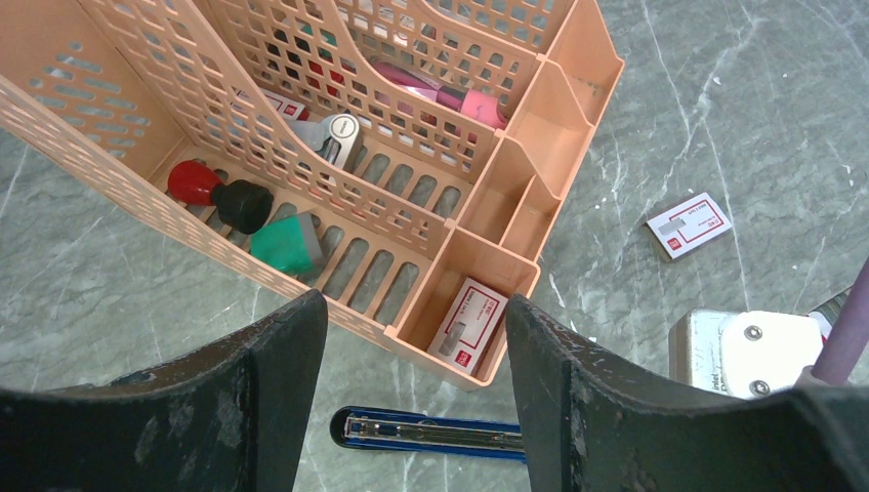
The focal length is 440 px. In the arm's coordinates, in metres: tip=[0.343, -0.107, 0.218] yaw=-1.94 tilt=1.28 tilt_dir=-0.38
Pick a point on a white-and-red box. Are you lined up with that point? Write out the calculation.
White-and-red box: at (695, 220)
Where the gripper would land if lowered vertically: (415, 359)
Gap right in the image ≈ 0.243 m
Gap up in the image ≈ 0.132 m
Image right, in the arm's axes = (cos(yaw), sin(yaw)) = (cos(-1.94), sin(-1.94)) = (-0.361, -0.933)
Image up, in the arm's axes = (-sin(yaw), cos(yaw)) = (0.933, -0.361)
Move = gap right × image right + gap up × image up = 0.243 × (-0.361, -0.933) + 0.132 × (0.933, -0.361) = (0.035, -0.274) m
Target = tip + move = (0.343, -0.107) + (0.035, -0.274) = (0.378, -0.381) m
Length of the move = √(0.035² + (-0.274)²) = 0.276 m
Lined up (within 0.02 m)? 0.276 ≥ 0.02, so no
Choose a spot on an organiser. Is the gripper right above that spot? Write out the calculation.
Organiser: at (125, 79)
Where the gripper would land if lowered vertically: (415, 359)
Gap right in the image ≈ -0.210 m
Gap up in the image ≈ 0.186 m
Image right, in the arm's axes = (cos(yaw), sin(yaw)) = (cos(-1.94), sin(-1.94)) = (-0.361, -0.933)
Image up, in the arm's axes = (-sin(yaw), cos(yaw)) = (0.933, -0.361)
Move = gap right × image right + gap up × image up = -0.210 × (-0.361, -0.933) + 0.186 × (0.933, -0.361) = (0.249, 0.129) m
Target = tip + move = (0.343, -0.107) + (0.249, 0.129) = (0.592, 0.022) m
Length of the move = √(0.249² + 0.129²) = 0.280 m
Lined up (within 0.02 m)? 0.280 ≥ 0.02, so no
